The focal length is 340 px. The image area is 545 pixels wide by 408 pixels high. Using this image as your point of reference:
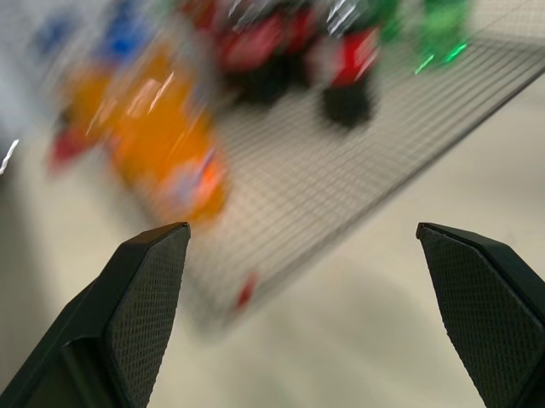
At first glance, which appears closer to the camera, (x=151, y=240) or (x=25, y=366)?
(x=25, y=366)

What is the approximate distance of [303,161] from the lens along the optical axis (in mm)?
333

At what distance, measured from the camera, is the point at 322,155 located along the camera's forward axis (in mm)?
334

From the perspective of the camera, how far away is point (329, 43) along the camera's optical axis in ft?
0.974

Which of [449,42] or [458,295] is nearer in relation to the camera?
[458,295]

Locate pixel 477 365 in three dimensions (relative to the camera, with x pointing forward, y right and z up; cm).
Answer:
(7.5, 4.6, -3.6)

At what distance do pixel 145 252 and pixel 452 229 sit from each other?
0.079 meters

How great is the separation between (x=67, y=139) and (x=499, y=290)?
0.511 meters

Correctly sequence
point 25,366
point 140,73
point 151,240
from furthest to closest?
1. point 140,73
2. point 151,240
3. point 25,366

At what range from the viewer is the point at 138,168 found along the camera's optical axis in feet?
0.868

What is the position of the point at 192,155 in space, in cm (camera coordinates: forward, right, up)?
(25.3, -6.1, 3.8)

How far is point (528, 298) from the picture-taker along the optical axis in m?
0.062

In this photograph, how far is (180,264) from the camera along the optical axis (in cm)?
9.7

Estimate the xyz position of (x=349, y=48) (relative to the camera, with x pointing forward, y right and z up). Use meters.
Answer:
(0.293, 0.067, 0.138)

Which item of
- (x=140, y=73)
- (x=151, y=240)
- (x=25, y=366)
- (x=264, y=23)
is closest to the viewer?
(x=25, y=366)

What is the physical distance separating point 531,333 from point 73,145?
1.628 ft

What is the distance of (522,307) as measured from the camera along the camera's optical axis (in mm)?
62

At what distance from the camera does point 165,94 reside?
22.6cm

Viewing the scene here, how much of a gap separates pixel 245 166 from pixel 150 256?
27.6cm

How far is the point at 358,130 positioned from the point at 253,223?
0.155 m

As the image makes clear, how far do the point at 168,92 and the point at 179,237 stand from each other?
6.39 inches

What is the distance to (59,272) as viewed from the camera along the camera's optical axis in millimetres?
288

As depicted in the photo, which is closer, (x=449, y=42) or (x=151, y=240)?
(x=151, y=240)
